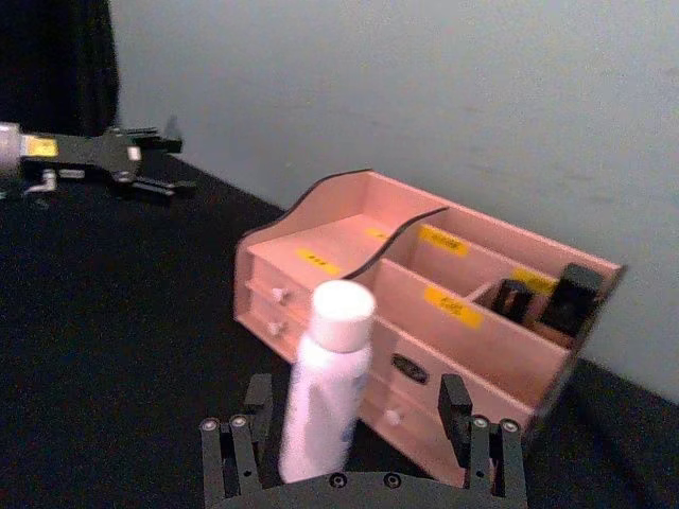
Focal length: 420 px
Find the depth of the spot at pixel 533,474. Approx. 31.2cm
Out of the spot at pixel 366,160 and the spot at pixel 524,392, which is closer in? The spot at pixel 524,392
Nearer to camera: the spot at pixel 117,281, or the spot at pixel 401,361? The spot at pixel 401,361
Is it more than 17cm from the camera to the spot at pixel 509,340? Yes
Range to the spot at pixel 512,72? Approx. 43.4cm
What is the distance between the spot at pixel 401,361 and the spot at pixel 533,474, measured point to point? Approx. 13.6cm
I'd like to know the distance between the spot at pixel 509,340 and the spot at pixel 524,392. Approx. 4.1cm
